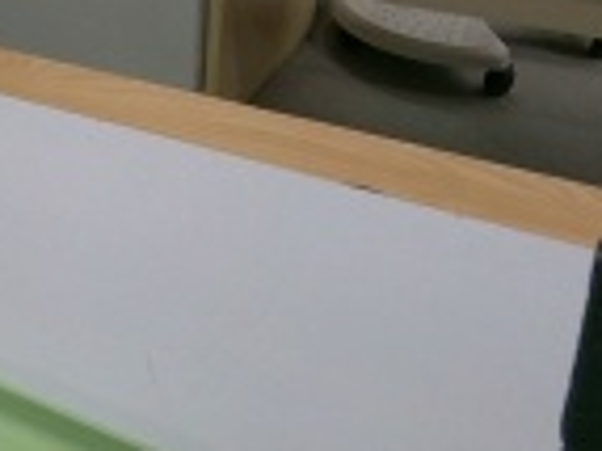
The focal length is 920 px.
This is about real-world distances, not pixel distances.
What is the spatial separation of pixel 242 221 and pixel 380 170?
0.363 feet

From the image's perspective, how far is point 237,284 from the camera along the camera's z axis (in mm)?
400

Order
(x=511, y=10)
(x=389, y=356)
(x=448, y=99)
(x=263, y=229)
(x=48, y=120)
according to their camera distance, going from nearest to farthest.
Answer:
(x=389, y=356) < (x=263, y=229) < (x=48, y=120) < (x=511, y=10) < (x=448, y=99)

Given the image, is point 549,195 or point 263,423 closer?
point 263,423

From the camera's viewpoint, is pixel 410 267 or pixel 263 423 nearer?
pixel 263 423

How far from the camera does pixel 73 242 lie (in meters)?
0.410

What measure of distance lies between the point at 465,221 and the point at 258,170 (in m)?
0.101

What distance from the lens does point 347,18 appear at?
6.738ft

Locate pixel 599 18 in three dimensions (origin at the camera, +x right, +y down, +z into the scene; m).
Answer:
(0.417, -0.301, 1.478)

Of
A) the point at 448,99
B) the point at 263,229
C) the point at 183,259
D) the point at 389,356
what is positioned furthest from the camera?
the point at 448,99

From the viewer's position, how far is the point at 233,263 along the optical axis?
41.1cm

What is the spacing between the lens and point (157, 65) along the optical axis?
1.650 m

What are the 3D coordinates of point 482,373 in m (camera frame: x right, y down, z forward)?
(0.065, 0.055, 0.374)

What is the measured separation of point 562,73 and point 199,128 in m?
1.667

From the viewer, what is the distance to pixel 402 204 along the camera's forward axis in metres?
0.467

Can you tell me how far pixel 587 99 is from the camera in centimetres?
200.5

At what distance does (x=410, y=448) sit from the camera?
33.5 cm

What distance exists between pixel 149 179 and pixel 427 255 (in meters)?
0.137

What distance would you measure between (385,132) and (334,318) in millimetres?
1451

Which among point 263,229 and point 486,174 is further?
point 486,174

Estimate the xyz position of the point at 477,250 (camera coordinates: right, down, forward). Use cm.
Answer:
(7.5, 1.1, 44.2)

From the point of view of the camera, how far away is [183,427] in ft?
1.071

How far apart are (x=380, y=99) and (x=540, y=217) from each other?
4.754 ft
